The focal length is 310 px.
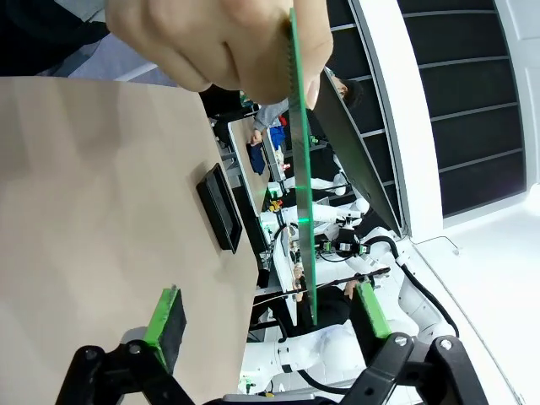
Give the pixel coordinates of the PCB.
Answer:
(301, 169)

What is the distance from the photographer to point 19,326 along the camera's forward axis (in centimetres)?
16.1

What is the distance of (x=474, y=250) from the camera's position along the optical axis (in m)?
3.907

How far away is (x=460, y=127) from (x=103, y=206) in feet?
17.966

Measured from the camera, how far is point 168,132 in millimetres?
540

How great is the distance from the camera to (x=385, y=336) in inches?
4.10

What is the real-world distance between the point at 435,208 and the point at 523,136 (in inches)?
102.25

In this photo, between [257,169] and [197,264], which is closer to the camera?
[197,264]

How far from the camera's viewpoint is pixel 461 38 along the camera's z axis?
386.4cm

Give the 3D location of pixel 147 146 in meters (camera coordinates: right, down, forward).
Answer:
(-0.192, -0.096, 0.449)

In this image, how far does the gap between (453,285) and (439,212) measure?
157.1 centimetres

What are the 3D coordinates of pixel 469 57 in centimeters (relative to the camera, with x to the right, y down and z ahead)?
(341.1, -254.5, 397.2)

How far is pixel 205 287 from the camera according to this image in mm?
537

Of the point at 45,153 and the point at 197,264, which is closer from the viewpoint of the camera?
the point at 45,153

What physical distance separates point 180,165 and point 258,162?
5.536ft

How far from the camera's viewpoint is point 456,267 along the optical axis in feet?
12.206

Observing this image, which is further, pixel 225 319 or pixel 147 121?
pixel 225 319

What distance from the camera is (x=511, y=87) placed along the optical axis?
13.416 ft
